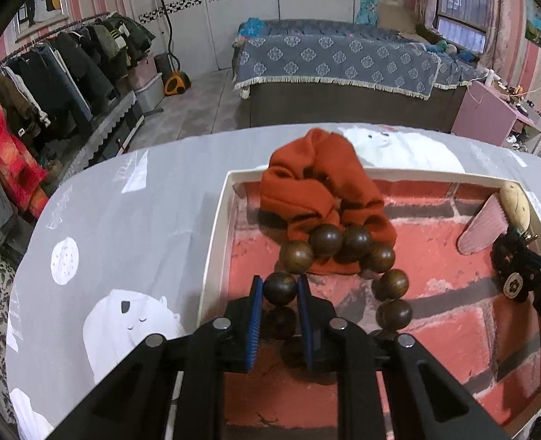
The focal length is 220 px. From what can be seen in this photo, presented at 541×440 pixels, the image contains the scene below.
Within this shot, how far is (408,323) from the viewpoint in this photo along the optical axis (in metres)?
0.107

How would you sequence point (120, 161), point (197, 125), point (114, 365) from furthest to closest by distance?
point (197, 125), point (120, 161), point (114, 365)

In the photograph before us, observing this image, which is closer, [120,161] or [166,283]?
[166,283]

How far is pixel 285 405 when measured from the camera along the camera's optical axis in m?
0.100

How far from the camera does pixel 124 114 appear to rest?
159.1cm

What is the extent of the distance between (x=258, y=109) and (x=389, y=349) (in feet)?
4.626

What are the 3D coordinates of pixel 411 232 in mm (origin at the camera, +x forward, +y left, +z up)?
(157, -114, -10)

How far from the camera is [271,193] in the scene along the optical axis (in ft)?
0.424

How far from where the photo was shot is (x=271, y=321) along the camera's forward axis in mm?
111

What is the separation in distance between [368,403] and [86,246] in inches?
10.14

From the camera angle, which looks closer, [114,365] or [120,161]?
[114,365]

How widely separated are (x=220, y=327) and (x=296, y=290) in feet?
0.169

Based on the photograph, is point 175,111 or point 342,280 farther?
point 175,111

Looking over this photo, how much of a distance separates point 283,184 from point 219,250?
0.059 meters

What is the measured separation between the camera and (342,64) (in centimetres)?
101.3

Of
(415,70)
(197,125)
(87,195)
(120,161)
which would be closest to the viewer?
(87,195)

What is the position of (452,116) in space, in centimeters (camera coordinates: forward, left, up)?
(124.6, -149.3, 86.2)

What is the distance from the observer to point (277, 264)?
0.508 feet

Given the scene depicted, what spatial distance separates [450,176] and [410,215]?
0.191 feet

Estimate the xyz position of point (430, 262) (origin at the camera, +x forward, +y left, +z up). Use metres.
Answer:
(0.140, -0.124, -0.033)

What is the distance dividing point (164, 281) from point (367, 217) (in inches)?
5.90

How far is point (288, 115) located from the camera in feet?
4.320

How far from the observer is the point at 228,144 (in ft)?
0.791
